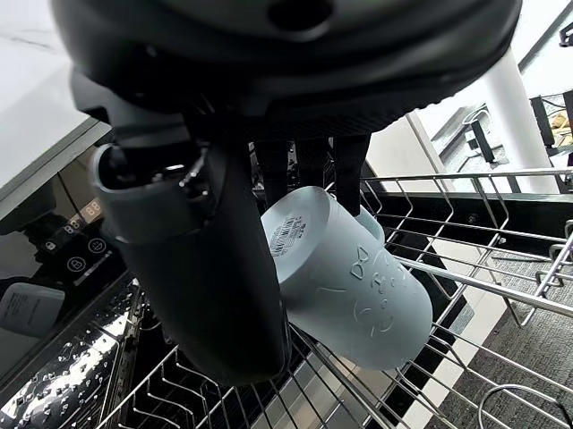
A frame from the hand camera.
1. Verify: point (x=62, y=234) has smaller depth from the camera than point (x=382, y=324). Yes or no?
No
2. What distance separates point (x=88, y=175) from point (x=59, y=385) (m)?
0.204m
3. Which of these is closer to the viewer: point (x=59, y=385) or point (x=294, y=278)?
Point (x=294, y=278)
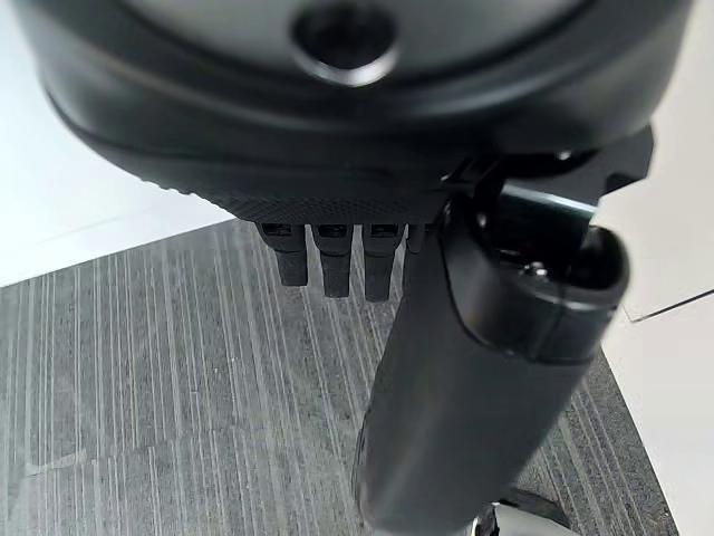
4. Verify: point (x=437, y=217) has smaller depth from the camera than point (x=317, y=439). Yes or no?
Yes
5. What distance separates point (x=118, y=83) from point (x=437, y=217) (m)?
0.054m
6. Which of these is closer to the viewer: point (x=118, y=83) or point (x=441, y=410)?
Point (x=118, y=83)
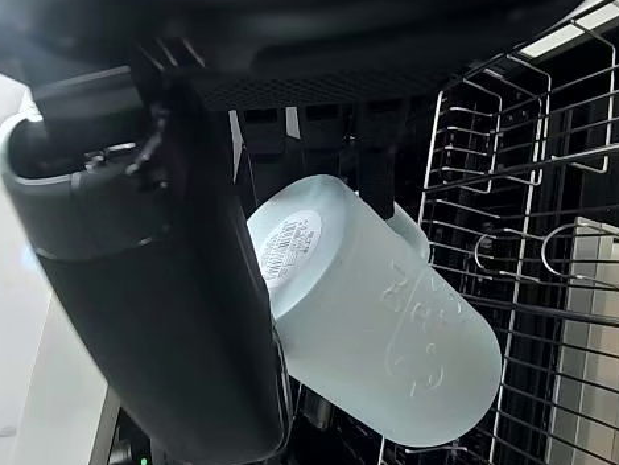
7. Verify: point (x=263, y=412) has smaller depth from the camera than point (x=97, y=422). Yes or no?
Yes
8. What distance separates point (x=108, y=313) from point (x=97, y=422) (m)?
0.184m
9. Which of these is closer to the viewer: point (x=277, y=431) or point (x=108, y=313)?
Point (x=108, y=313)
